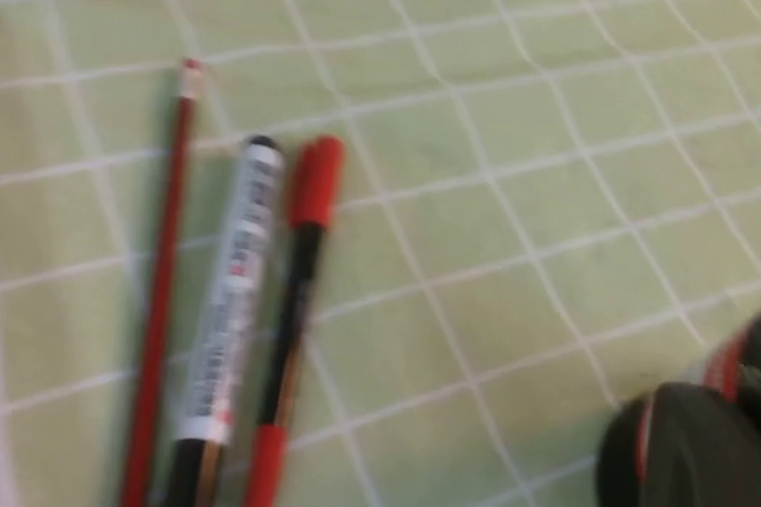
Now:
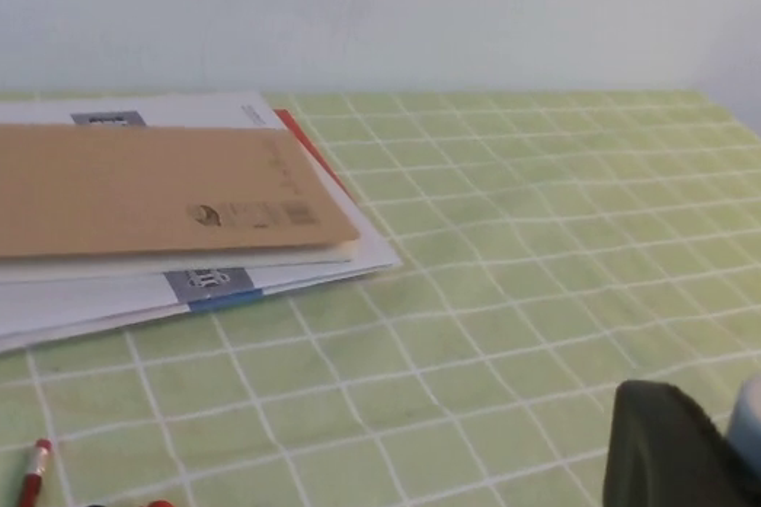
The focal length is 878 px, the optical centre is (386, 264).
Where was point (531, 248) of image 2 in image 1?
out of view
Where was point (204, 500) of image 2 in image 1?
[369, 137]
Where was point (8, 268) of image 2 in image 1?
out of view
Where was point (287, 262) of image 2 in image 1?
out of view
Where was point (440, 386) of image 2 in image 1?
[615, 24]
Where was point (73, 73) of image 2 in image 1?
out of view
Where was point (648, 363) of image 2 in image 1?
out of view
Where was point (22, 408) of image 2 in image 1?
[157, 22]
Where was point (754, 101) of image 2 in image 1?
out of view
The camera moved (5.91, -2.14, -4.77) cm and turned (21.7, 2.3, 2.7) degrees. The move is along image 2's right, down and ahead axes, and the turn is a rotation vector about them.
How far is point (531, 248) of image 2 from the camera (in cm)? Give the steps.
In image 1: out of view, so can't triangulate
Estimated depth ~ 61.7 cm
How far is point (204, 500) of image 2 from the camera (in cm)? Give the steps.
In image 1: (369, 137)
Lens distortion: small
Without the rotation = (369, 137) rotated by (-21.7, -2.3, -2.7) degrees = (335, 476)
Shift in x = 335 - 204 = 131 px
Pixels from centre = 335 - 386 = -51 px
Depth = (focal length * move right - pixels from centre * move ahead) / shift = (878 * 5.91 - (-51) * (-4.77)) / 131 = (5188.98 - 243.27) / 131 = 4945.71 / 131 = 37.8 cm
